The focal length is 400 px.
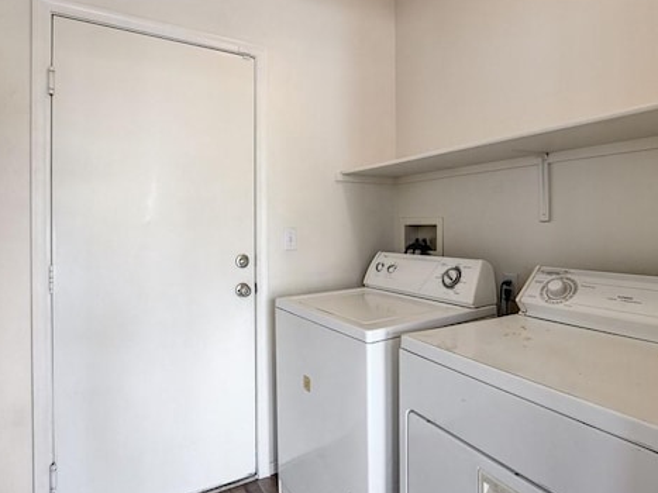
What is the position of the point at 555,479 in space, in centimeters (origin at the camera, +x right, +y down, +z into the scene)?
(45, 46, 78)

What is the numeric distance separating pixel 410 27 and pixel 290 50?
73cm

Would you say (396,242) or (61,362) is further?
(396,242)

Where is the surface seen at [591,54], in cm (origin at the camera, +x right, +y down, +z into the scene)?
(97, -71, 140)

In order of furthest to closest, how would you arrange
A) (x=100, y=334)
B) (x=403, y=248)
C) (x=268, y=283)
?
(x=403, y=248) → (x=268, y=283) → (x=100, y=334)

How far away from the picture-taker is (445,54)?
6.51 ft

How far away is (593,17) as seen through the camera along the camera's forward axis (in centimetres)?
139

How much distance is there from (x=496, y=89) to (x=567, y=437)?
1.50m

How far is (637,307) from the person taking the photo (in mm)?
1140

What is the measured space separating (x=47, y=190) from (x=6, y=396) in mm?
757

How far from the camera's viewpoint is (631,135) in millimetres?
1253

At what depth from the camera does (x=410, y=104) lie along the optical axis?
2.23 m

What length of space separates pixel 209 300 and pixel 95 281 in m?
0.45

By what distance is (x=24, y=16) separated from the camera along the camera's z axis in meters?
1.46

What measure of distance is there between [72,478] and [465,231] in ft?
6.40

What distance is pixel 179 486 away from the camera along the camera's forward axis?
180 centimetres

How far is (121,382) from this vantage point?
65.8 inches

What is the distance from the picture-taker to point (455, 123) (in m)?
1.95

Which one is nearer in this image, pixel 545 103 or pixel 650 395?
pixel 650 395

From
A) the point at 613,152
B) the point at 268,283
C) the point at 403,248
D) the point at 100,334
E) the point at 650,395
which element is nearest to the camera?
the point at 650,395

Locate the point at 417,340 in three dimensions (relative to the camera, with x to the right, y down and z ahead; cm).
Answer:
(26, 27, 115)

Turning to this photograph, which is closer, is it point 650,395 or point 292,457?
point 650,395

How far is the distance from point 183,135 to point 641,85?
1747 millimetres
